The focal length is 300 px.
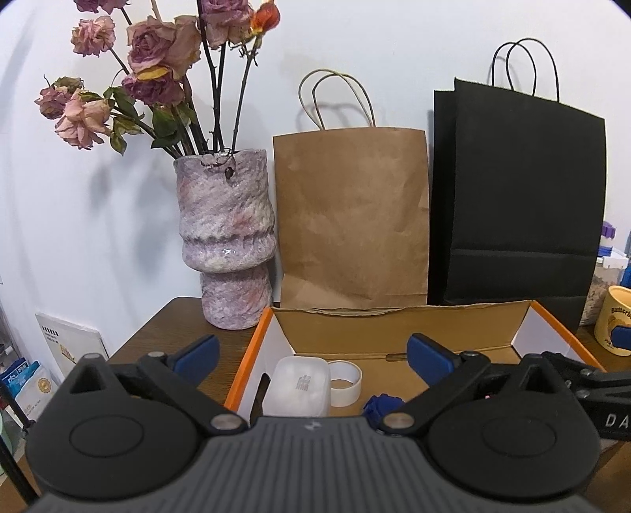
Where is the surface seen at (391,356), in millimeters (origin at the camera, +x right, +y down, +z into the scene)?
(91, 110, 330)

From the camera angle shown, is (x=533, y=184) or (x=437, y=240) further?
(x=437, y=240)

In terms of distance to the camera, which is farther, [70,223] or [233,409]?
[70,223]

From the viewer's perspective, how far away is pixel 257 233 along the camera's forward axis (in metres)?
0.362

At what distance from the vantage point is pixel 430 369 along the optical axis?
0.357 ft

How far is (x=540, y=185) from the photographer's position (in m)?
0.269

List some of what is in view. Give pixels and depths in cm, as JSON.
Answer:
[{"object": "orange-edged cardboard box", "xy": [398, 328], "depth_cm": 31.8}, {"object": "brown paper bag", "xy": [351, 217], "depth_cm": 36.6}, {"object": "purple vase", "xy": [225, 241], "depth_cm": 34.1}, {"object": "white case", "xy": [298, 385], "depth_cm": 18.9}, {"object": "black bag", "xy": [517, 197], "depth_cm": 28.0}, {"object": "tape roll", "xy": [346, 376], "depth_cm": 27.9}]

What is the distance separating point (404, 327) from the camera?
12.48 inches

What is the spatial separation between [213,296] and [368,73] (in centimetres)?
38.3

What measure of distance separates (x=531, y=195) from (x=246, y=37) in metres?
0.358

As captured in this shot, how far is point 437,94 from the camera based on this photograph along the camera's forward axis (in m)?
0.322

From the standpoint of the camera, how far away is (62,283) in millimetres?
601

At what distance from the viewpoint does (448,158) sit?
303mm

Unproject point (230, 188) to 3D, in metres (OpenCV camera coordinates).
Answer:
(-0.096, -0.086, 0.324)

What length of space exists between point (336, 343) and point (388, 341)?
2.40 inches

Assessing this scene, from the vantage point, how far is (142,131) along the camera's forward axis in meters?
0.296

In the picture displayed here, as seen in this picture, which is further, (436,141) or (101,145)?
(101,145)

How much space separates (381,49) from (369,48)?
0.018m
